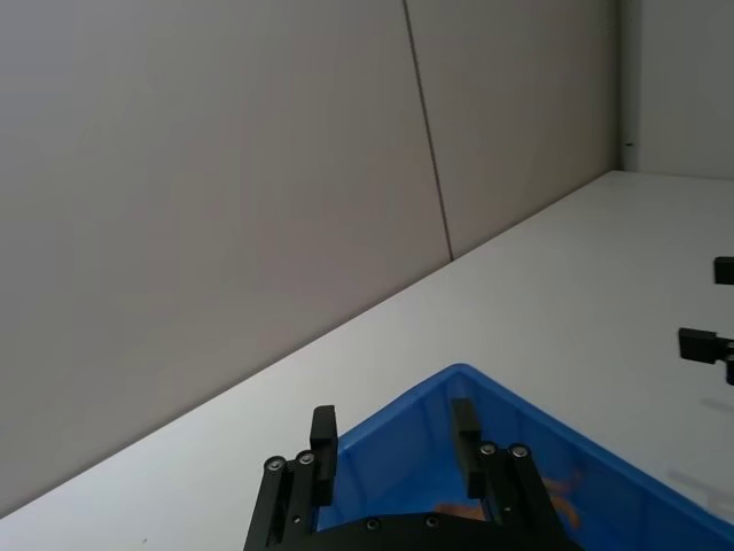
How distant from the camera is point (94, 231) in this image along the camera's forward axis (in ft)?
1.446

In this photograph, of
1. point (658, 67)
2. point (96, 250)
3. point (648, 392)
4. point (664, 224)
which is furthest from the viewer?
point (658, 67)

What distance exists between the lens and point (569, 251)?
2.140 ft

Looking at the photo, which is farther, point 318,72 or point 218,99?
point 318,72

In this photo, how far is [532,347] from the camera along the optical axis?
1.622 feet

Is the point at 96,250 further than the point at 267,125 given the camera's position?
No

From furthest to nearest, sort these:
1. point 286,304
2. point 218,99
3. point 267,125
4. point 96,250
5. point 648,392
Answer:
point 286,304 > point 267,125 > point 218,99 > point 96,250 > point 648,392

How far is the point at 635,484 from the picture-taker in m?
0.269

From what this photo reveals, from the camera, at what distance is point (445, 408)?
0.391m

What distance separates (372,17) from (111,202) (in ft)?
1.208

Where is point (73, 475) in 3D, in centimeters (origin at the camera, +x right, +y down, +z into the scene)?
(-31.9, 22.4, 48.4)

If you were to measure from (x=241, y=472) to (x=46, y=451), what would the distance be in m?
0.216

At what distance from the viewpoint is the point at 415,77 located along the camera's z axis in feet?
1.984

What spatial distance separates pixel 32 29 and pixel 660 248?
743mm

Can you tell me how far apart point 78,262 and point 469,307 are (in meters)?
0.442

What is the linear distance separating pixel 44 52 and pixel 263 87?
19.8cm

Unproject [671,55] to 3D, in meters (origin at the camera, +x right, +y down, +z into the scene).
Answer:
(0.495, -0.349, 0.733)

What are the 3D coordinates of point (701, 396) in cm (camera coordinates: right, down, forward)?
(28.9, 11.1, 38.9)

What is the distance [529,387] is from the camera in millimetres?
446

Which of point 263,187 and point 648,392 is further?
point 263,187

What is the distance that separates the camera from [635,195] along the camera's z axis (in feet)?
2.542

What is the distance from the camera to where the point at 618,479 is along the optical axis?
0.913 feet

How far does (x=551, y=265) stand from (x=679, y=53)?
433 millimetres
